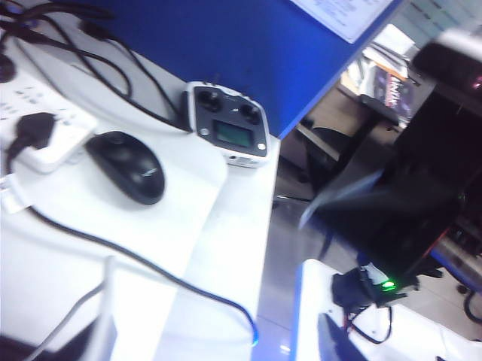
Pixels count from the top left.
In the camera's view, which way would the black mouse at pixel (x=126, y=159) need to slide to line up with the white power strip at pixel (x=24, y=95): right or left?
left

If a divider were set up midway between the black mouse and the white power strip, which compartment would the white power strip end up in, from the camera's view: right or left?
left

